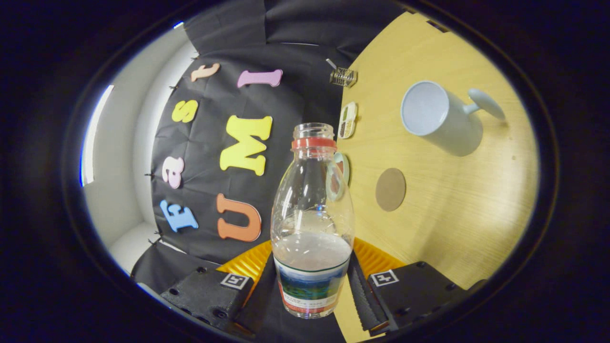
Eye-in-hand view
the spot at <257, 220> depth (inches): 33
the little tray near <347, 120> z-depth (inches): 26
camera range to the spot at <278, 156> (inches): 32
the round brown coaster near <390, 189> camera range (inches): 13
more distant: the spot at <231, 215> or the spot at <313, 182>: spot at <231, 215>
